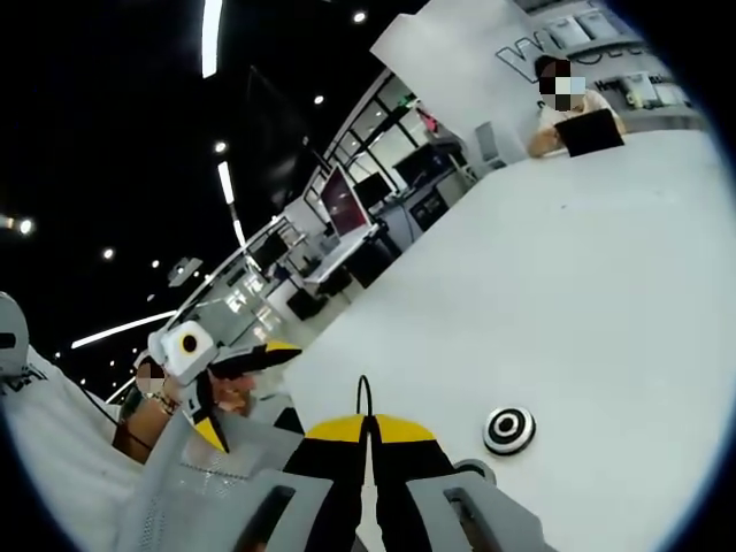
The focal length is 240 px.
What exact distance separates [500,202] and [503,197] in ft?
0.149

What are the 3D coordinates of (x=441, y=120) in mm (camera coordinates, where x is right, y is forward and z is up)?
(688, 1849, 1698)

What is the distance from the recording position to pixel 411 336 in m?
0.369

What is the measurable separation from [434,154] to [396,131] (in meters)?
1.257

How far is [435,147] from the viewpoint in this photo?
6.725 ft

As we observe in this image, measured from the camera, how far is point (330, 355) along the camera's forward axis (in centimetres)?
49.4

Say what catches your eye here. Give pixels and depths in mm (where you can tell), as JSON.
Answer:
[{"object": "wheel", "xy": [508, 429], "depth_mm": 143}, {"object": "held ring", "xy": [362, 397]}]

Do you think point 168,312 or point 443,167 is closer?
point 443,167

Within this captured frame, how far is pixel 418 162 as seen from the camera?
2.720 m

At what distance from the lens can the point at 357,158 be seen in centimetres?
378.2

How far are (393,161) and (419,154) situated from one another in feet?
2.905

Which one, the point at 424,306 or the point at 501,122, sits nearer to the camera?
the point at 424,306

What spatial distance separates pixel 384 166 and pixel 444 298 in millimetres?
3835

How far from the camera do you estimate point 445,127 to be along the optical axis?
6.165 ft

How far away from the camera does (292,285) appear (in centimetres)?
347.6

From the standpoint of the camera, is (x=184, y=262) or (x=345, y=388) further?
(x=184, y=262)

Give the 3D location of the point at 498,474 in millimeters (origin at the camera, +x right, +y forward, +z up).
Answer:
(99, 130, -139)

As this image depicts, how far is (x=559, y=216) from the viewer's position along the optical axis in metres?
0.334
